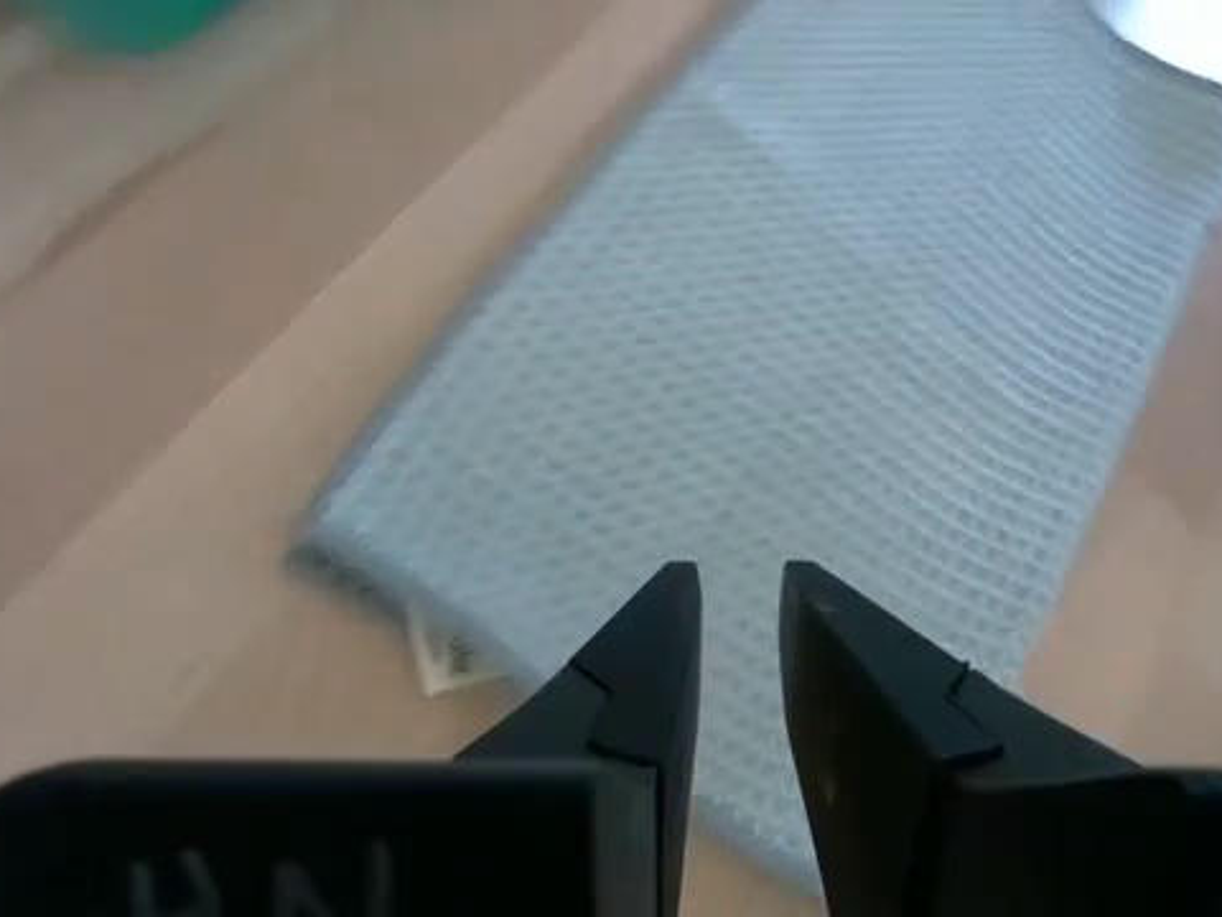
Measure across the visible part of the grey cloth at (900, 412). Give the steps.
True size: about 20.0 cm
Edge pixels: (581, 192), (1078, 535)
Size in the image = sqrt((1078 - 581)^2 + (535 - 192)^2) = 604 px
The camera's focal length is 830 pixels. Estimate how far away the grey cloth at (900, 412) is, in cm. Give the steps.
Depth = focal length * true size / size in the image = 830 * 20.0 / 604 = 27.5 cm
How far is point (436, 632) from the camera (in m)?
0.202
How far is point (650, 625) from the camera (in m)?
0.084
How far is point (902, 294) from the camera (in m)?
0.276
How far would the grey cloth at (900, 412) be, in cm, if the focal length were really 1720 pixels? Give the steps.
Depth = focal length * true size / size in the image = 1720 * 20.0 / 604 = 57.0 cm
